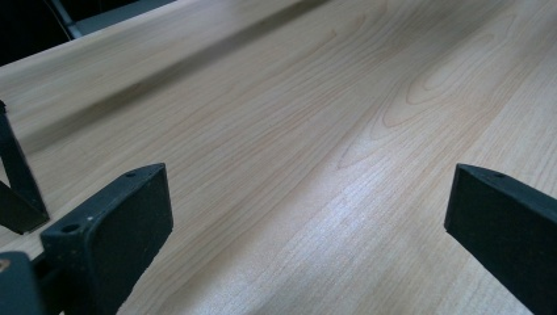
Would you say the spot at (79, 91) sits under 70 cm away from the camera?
Yes.
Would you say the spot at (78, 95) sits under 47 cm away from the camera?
Yes.
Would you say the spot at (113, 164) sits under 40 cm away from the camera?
Yes.
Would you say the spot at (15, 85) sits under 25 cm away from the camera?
No.
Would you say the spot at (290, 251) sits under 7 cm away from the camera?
No.
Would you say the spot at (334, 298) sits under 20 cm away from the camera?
Yes.
